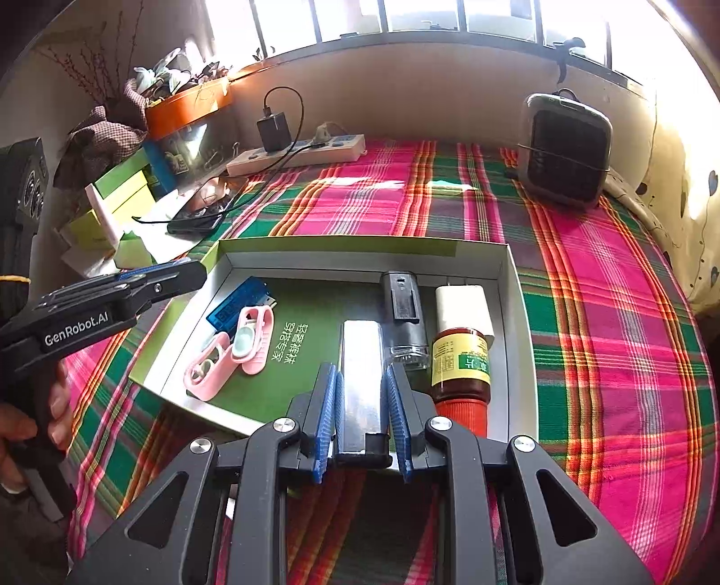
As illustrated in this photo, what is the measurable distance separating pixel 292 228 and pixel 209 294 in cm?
10.9

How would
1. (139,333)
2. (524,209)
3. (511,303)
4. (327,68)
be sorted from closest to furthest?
(511,303)
(139,333)
(524,209)
(327,68)

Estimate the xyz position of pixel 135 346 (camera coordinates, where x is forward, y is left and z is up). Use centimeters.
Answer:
(20.5, 21.9, -4.4)

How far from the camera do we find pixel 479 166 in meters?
0.336

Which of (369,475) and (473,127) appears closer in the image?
(369,475)

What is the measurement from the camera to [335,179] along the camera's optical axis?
0.347 meters

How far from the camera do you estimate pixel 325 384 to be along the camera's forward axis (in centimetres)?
9.8

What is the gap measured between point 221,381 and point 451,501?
6.19 inches

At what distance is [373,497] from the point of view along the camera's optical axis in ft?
0.377

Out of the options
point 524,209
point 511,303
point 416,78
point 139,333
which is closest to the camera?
point 511,303

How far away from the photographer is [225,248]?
0.230m

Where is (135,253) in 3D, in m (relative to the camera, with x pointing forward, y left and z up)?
(0.258, 0.277, 0.061)

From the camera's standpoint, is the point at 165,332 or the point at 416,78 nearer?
the point at 165,332

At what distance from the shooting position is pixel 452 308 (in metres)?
0.157

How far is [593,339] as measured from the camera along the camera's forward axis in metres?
0.147

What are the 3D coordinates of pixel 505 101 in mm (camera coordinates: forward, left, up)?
(332, -254, 345)

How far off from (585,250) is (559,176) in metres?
0.098

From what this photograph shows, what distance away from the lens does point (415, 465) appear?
0.064 meters

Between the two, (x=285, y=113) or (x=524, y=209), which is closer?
(x=524, y=209)

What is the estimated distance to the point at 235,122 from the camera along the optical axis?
533 mm

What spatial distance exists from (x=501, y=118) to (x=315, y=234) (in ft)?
1.318

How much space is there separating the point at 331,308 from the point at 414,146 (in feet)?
1.186

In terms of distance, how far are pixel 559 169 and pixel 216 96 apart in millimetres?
651
